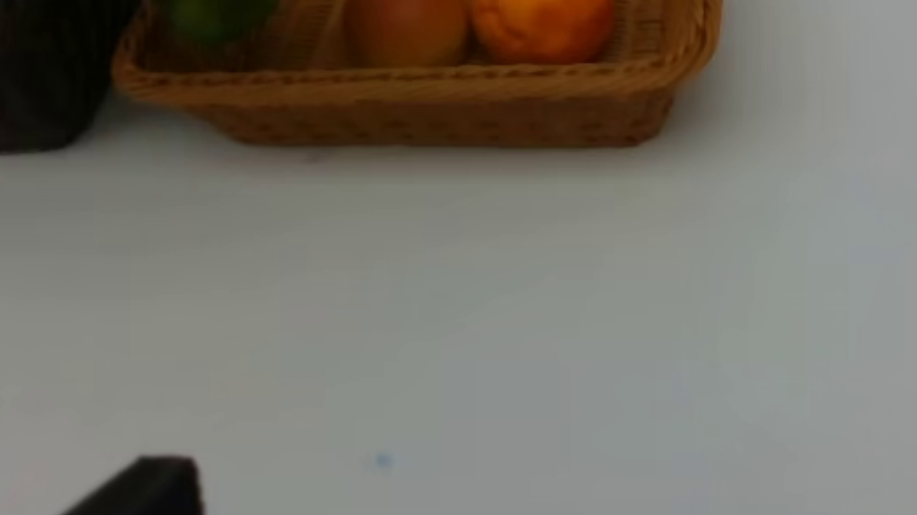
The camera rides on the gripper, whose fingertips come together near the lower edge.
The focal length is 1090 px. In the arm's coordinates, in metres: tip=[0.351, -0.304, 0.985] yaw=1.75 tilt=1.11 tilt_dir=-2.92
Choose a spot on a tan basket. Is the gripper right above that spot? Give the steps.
Tan basket: pixel (286, 85)
Going straight down, the gripper lands: below the image
Error right in the image ≈ -0.144 m
Error up in the image ≈ 0.325 m
Image right, in the arm's axes = (cos(yaw), sin(yaw)) = (cos(1.75), sin(1.75)) = (-0.178, 0.984)
Image up, in the arm's axes = (-sin(yaw), cos(yaw)) = (-0.984, -0.178)
Move = error right × image right + error up × image up = -0.144 × (-0.178, 0.984) + 0.325 × (-0.984, -0.178) = (-0.294, -0.200) m
Target = tip + move = (0.351, -0.304) + (-0.294, -0.200) = (0.057, -0.504) m
Length of the move = √((-0.294)² + (-0.200)²) = 0.356 m
Lined up (within 0.02 m)? 0.356 ≥ 0.02, so no
